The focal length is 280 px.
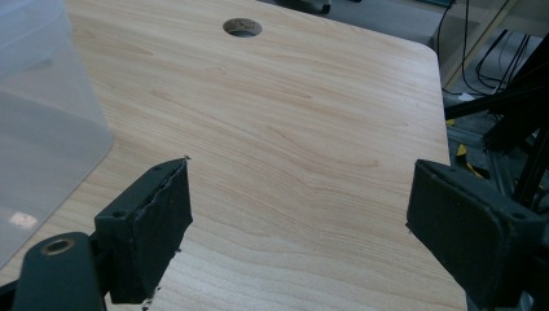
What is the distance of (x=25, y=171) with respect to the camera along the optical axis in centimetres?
15.4

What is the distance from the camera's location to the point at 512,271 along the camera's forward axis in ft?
0.204

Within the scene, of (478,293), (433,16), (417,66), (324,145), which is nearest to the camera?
(478,293)

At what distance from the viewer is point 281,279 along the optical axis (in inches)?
6.67

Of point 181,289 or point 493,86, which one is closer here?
point 181,289

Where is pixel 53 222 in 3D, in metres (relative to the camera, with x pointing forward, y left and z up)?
(0.176, 0.139, -0.042)

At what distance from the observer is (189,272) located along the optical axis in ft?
0.544

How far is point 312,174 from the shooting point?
221mm

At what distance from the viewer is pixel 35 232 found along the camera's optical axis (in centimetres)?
17.2

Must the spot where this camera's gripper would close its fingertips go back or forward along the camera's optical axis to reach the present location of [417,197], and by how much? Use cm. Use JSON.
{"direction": "back", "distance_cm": 2.3}

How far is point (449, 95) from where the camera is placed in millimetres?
1277

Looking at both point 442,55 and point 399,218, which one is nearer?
point 399,218

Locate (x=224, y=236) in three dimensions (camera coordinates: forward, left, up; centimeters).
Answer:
(18.2, 3.2, -5.2)

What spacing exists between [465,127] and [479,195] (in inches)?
53.01

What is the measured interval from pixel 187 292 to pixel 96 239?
0.114 m

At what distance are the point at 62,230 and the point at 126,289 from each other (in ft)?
0.478

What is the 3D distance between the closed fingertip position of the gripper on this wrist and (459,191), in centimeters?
5.6

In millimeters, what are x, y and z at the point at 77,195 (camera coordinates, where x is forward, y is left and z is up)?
(190, 134, -26)

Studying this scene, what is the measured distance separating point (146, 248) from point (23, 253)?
156 millimetres

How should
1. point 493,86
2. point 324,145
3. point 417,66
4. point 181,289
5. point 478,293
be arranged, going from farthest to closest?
point 493,86, point 417,66, point 324,145, point 181,289, point 478,293

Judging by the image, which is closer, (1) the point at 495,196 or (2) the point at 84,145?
(1) the point at 495,196

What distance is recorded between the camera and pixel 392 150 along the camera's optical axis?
9.74 inches

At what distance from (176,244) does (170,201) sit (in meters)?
0.015

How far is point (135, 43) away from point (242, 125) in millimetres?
172

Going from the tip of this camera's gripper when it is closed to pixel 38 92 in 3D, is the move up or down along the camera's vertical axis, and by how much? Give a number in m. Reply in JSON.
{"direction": "up", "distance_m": 0.042}

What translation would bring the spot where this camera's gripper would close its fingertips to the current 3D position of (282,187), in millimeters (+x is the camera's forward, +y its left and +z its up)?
(99, 2, -15)

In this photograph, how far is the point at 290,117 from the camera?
260mm
